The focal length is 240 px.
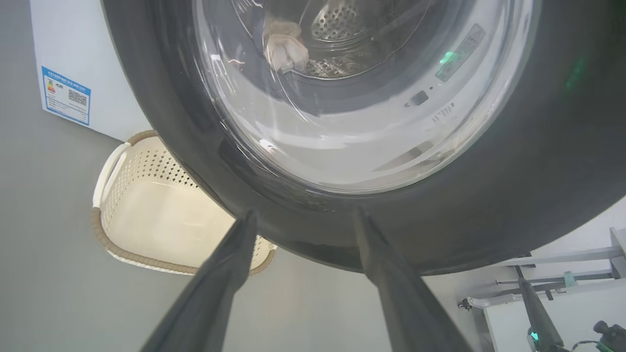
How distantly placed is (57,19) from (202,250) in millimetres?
432

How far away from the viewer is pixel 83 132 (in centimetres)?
40.7

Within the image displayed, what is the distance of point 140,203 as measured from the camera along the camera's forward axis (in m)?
0.469

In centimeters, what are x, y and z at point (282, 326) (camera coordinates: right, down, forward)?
(-6.8, 35.0, 52.5)

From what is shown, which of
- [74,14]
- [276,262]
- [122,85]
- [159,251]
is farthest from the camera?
[276,262]

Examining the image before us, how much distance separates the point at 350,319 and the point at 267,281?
0.275 m

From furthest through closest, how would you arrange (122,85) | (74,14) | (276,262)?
(276,262), (122,85), (74,14)

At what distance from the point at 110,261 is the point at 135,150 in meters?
0.196

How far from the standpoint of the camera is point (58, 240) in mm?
361

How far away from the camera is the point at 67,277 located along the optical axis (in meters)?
0.347

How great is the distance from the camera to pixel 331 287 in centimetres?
66.8

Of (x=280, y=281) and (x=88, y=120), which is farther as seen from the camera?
(x=280, y=281)

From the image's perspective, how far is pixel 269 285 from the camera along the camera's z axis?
1.818 ft

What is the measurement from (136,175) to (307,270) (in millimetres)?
457

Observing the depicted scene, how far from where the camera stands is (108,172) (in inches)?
13.42

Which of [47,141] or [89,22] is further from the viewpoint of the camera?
[47,141]

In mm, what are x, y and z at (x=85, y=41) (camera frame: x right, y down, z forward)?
(-281, -158, 278)

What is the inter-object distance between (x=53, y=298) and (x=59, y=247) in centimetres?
7.6

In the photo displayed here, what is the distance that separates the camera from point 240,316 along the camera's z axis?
0.483 m

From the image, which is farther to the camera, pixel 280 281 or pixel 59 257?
pixel 280 281

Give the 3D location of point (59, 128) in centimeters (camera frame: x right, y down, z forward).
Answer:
(-44.3, -7.2, 39.5)

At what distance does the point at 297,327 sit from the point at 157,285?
0.316m

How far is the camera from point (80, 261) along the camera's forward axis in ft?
1.206
